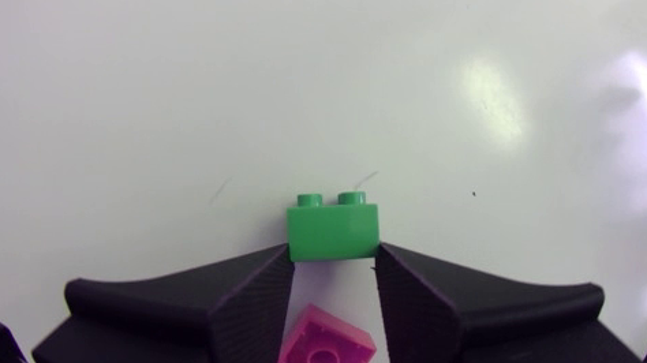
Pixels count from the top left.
camera-to-small green brick distance = 4.1 inches
width of the small green brick = 0.7 inches
the small green brick estimated length = 1.2 inches
